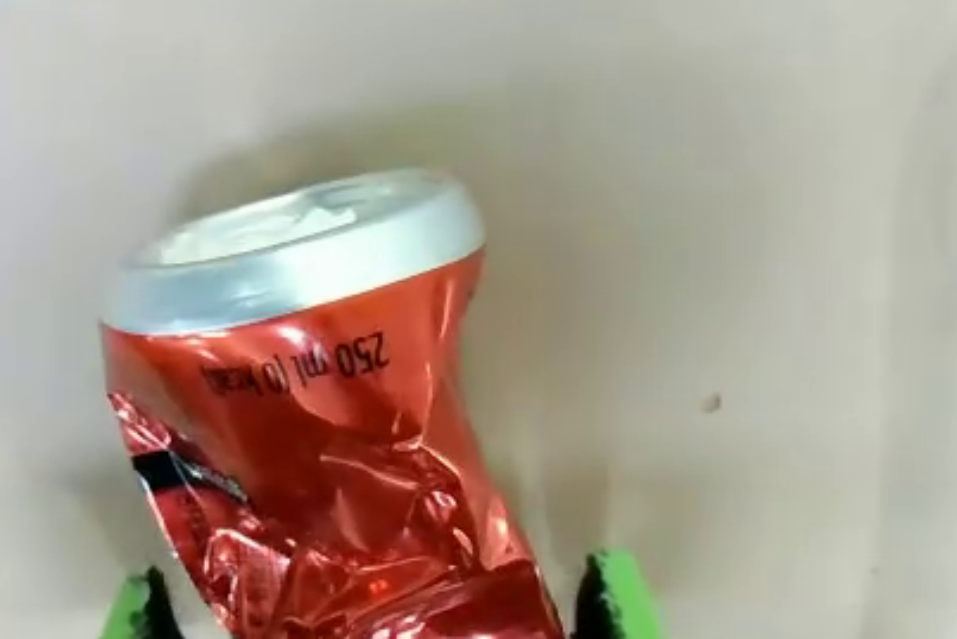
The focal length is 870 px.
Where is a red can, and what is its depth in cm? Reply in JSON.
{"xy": [283, 333], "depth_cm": 9.9}
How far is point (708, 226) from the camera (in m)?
0.13
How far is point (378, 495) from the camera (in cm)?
11.0
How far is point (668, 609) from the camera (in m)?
0.16
